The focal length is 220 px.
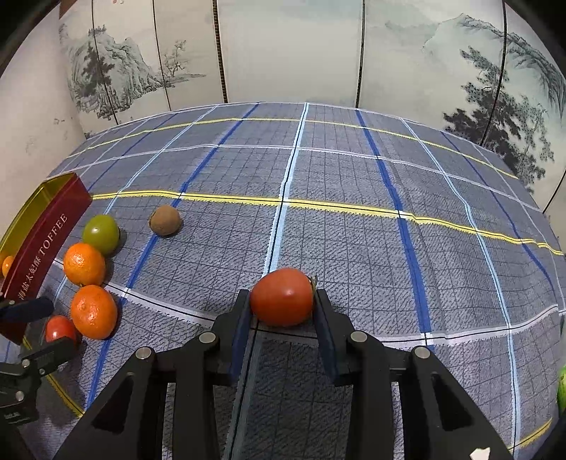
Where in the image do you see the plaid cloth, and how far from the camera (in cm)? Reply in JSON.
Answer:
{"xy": [354, 184], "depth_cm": 20.2}

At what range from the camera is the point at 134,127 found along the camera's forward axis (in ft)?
1.36

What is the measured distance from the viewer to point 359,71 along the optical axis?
1.762ft

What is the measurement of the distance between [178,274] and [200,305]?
1.25 inches

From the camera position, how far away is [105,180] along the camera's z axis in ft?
0.81

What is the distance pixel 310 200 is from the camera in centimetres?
18.7

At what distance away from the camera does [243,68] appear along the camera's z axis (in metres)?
0.60

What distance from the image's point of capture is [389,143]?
10.71 inches

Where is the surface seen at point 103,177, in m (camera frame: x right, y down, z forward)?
(-0.288, -0.101, 0.255)

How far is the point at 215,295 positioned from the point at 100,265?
9.9 cm

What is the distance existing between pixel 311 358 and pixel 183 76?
3.714ft

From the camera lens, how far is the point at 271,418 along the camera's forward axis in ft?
0.28

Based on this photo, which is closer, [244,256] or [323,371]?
[323,371]

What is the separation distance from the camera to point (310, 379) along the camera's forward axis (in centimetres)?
9.8

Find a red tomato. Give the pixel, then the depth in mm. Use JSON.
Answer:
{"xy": [282, 296], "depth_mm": 102}

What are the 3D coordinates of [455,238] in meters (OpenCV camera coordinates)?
(0.162, -0.002, 0.154)

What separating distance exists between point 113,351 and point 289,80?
83.6 centimetres

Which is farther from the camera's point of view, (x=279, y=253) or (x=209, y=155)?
(x=209, y=155)

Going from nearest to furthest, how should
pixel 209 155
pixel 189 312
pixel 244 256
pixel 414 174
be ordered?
pixel 189 312
pixel 244 256
pixel 414 174
pixel 209 155
